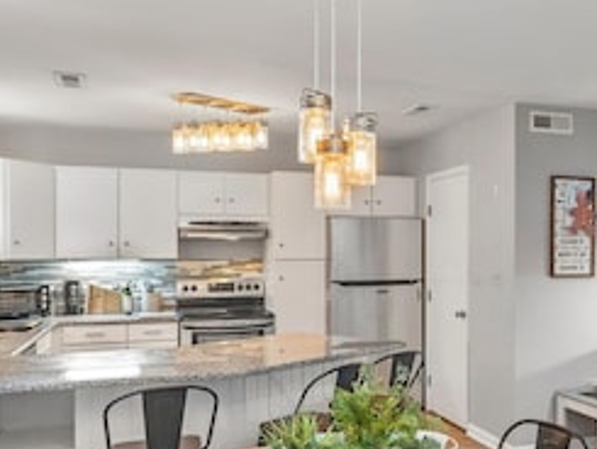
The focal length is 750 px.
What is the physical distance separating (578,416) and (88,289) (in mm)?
4150

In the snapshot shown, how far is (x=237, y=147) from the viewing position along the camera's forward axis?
460 cm

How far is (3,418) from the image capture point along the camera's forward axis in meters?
3.73

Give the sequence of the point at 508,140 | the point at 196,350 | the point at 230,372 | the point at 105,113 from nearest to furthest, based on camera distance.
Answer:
the point at 230,372 → the point at 196,350 → the point at 508,140 → the point at 105,113

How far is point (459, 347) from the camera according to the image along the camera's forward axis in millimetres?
5814

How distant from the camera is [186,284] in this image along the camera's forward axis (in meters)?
6.92

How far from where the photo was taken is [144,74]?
15.1 feet

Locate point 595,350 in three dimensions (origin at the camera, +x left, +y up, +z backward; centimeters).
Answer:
(-210, -89, -500)

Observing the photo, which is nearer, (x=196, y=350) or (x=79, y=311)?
(x=196, y=350)

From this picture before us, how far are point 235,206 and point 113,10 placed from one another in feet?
11.2

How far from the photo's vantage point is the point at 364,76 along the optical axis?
4.39 meters

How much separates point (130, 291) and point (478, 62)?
13.2 ft

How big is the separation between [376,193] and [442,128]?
37.4 inches

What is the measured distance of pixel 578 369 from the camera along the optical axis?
4.96 meters

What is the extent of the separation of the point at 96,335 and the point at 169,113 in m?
1.80

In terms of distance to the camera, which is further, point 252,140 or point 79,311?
point 79,311

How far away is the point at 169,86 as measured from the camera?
4.91 meters

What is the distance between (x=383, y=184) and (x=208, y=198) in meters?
1.53

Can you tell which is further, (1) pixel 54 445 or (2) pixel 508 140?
(2) pixel 508 140

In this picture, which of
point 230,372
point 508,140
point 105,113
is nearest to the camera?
point 230,372

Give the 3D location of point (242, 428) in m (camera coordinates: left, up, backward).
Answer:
(0.24, -0.97, -3.69)

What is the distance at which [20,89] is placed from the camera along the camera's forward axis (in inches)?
206

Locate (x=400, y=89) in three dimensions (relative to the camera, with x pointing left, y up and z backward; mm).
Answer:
(-661, 853, -4672)
